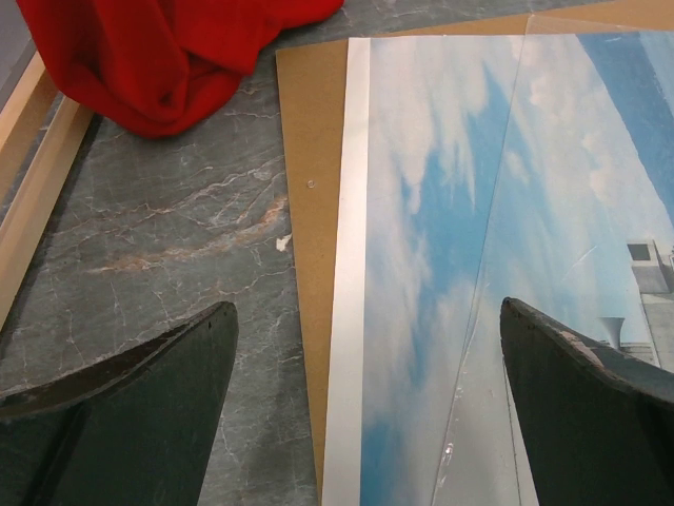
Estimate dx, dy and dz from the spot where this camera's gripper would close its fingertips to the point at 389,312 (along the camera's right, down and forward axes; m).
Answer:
(0.014, 0.008, 0.060)

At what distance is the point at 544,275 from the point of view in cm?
20.8

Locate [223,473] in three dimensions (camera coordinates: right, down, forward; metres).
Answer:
(-0.045, 0.089, 0.186)

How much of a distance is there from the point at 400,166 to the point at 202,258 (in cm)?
11.6

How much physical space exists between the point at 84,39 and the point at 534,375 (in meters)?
0.231

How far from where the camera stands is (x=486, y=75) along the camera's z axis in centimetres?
27.6

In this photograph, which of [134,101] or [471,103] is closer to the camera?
[134,101]

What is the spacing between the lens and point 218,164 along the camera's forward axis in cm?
26.8

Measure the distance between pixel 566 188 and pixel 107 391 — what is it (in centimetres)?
22.5

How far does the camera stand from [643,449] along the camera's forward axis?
6.7 centimetres

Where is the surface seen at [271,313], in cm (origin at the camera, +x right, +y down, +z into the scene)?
(-3.1, 2.9, 21.8)

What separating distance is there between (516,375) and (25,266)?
239mm

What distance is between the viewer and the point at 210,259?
237 mm

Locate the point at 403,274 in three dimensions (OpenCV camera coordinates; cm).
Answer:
(3.2, 1.0, 21.7)

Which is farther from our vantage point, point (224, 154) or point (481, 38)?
point (481, 38)

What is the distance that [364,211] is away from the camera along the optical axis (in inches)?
9.37

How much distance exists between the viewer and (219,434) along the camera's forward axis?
0.194 metres

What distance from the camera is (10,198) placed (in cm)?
23.3

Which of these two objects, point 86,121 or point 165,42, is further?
point 86,121

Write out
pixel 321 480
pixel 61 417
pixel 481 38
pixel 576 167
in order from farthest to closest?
pixel 481 38 → pixel 576 167 → pixel 321 480 → pixel 61 417

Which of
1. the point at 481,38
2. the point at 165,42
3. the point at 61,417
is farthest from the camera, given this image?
the point at 481,38

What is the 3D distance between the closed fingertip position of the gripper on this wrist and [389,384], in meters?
0.059

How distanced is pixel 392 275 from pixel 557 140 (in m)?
0.125

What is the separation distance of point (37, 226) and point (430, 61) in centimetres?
24.4

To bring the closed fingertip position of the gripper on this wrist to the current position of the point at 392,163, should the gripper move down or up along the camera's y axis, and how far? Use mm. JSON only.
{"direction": "up", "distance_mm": 68}

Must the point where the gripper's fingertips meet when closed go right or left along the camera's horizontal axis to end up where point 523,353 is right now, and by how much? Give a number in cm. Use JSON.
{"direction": "right", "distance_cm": 4.2}

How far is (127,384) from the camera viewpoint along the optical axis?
0.086 metres
